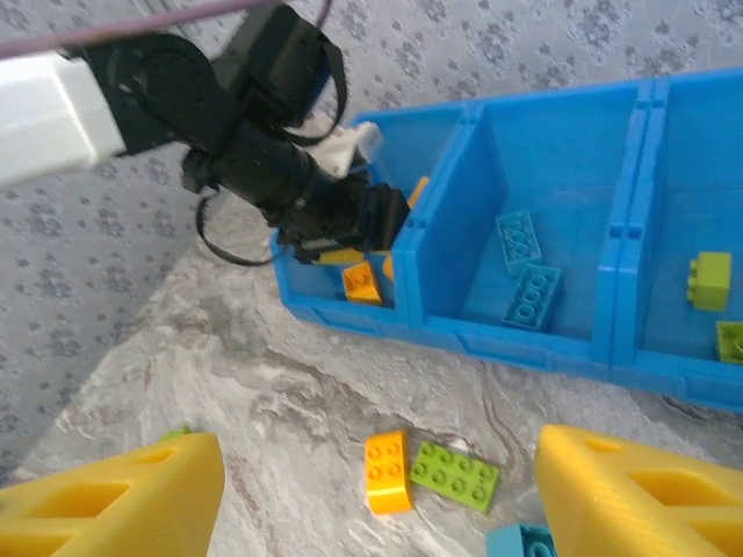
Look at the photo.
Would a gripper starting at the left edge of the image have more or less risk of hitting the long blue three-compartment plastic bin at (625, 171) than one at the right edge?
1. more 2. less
2
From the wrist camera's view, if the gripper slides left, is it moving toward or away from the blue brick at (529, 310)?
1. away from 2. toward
1
